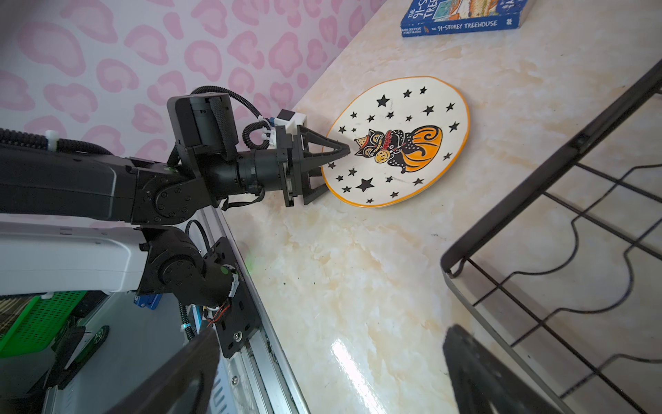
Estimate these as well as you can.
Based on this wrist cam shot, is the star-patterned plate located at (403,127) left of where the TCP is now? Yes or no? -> no
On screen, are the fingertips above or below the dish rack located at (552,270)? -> below
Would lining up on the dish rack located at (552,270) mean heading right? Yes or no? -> yes
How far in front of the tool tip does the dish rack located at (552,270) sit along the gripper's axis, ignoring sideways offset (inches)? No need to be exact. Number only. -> 4
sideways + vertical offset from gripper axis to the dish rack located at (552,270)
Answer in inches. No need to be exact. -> right by 8, down by 2
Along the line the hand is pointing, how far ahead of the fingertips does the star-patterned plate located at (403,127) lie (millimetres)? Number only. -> 303
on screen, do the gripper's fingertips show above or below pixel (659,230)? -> below
